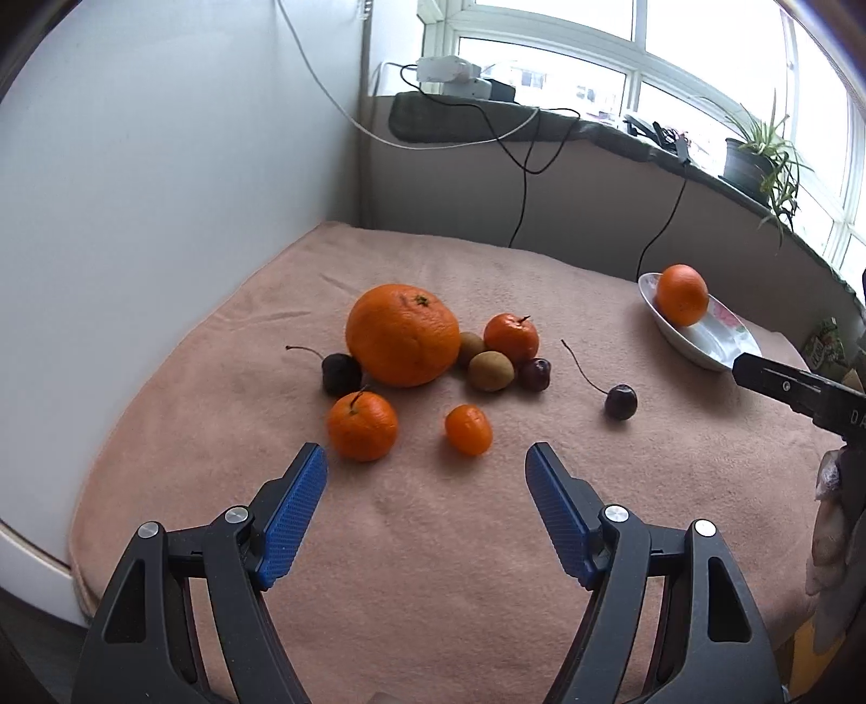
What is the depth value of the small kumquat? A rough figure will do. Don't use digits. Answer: seventeen centimetres
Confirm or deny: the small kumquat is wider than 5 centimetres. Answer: no
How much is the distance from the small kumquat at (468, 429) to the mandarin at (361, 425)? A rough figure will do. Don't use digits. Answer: six centimetres
